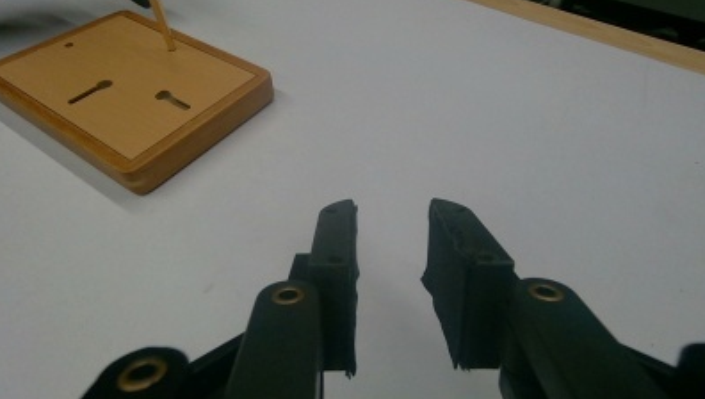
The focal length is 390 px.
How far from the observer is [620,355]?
0.053 meters

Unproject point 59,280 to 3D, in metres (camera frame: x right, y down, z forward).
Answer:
(-0.145, 0.040, 0.193)

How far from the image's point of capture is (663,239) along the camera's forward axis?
0.217m

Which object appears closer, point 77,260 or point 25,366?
point 25,366

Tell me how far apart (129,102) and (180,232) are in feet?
0.336

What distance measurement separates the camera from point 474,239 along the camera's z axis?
0.080 m

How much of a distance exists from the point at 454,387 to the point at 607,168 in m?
0.183

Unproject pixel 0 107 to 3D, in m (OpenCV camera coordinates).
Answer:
(-0.247, -0.065, 0.276)

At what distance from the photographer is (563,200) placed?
9.19 inches

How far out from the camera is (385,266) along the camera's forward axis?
202 millimetres

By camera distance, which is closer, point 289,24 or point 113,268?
point 113,268

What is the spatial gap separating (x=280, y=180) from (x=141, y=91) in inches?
4.53

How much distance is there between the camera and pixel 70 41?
0.968ft

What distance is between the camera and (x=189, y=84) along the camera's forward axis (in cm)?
26.4

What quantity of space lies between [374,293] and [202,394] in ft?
0.452

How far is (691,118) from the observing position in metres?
0.287

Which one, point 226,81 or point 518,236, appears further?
point 226,81
